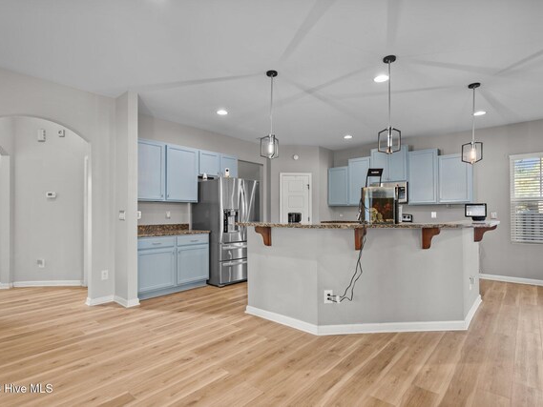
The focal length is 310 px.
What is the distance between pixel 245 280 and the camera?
519 cm

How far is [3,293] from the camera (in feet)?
14.5

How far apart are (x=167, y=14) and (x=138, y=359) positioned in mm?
2682

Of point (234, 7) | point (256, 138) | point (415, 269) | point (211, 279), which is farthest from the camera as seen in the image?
point (256, 138)

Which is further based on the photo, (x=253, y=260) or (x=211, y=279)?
(x=211, y=279)

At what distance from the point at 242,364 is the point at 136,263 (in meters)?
2.17

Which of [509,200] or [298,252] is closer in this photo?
[298,252]

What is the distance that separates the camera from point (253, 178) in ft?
22.7

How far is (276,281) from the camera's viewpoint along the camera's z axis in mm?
3223

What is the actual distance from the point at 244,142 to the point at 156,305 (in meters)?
3.69

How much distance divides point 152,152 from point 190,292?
2120 mm

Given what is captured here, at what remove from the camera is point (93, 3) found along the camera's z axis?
2209 mm

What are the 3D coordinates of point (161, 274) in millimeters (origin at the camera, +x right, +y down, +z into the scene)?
(-1516, 976, 4256)

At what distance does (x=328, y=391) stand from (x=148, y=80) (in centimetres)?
351

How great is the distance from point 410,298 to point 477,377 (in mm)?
874

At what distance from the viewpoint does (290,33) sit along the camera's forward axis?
2563 mm

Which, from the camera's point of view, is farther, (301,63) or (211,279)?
(211,279)

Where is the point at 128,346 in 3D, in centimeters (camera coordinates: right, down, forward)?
(-124, 124, 267)

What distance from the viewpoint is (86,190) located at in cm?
503

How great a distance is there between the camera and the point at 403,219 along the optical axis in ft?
19.0

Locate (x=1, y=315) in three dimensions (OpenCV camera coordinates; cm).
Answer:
(-305, 126, 347)

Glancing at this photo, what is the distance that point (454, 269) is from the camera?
297 centimetres

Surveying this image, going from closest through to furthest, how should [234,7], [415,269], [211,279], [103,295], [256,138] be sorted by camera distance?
[234,7] < [415,269] < [103,295] < [211,279] < [256,138]
